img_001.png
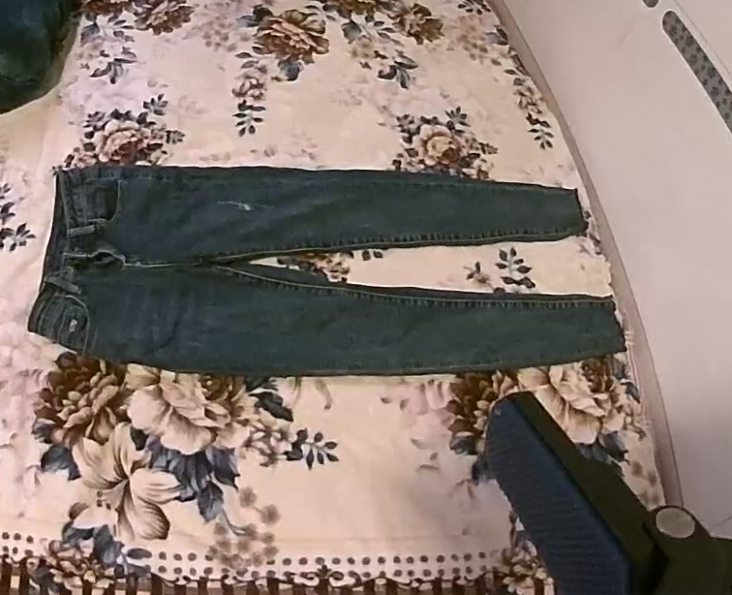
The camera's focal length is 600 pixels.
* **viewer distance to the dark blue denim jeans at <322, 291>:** 86.1 centimetres
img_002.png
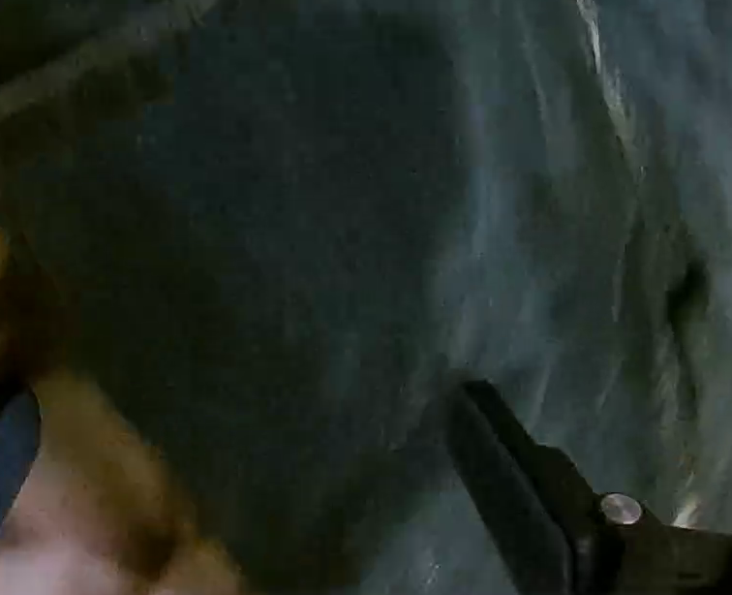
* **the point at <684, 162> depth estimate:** 20.3 centimetres
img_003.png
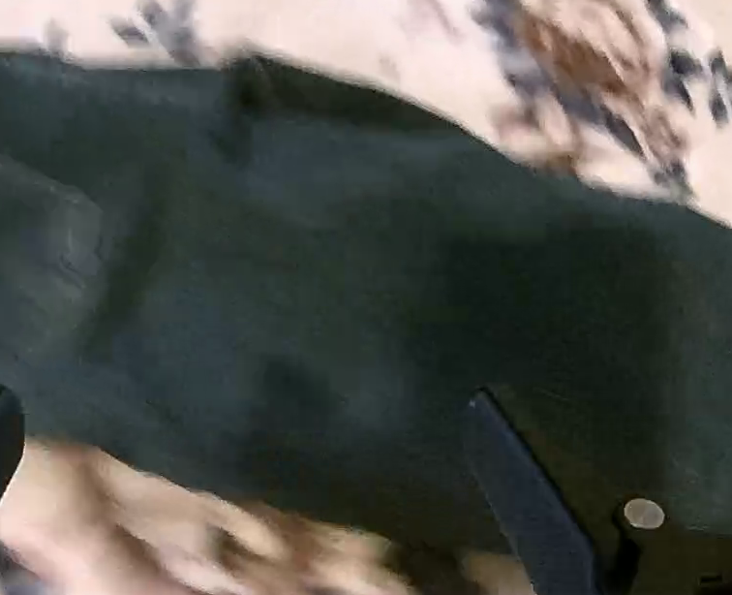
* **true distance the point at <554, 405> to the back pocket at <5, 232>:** 23.2 centimetres
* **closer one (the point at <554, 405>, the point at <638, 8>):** the point at <554, 405>
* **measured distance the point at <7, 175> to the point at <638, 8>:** 35.6 centimetres
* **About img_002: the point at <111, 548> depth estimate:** 12.3 centimetres
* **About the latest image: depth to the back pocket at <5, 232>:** 21.8 centimetres
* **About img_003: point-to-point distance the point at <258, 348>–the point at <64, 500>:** 10.4 centimetres
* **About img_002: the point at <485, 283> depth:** 15.0 centimetres
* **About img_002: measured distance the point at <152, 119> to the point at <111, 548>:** 9.9 centimetres
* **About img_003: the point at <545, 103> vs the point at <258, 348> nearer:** the point at <258, 348>
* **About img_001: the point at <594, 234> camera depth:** 99.5 centimetres
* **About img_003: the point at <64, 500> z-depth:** 21.0 centimetres
